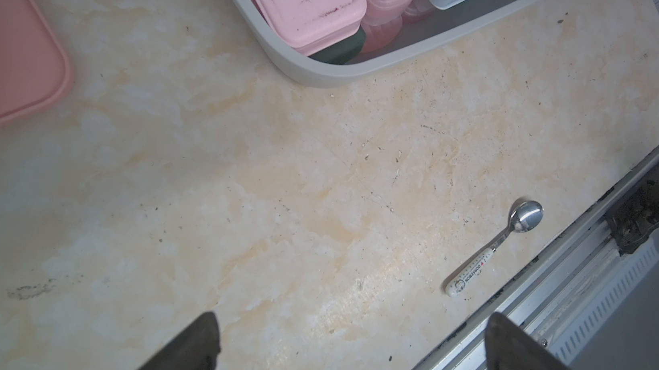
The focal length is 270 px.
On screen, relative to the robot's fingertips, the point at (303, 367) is lower.
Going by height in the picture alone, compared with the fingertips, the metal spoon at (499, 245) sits higher.
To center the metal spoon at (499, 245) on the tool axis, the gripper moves 204 mm right and 158 mm down.
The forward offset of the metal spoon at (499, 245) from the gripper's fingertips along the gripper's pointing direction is 207 mm.
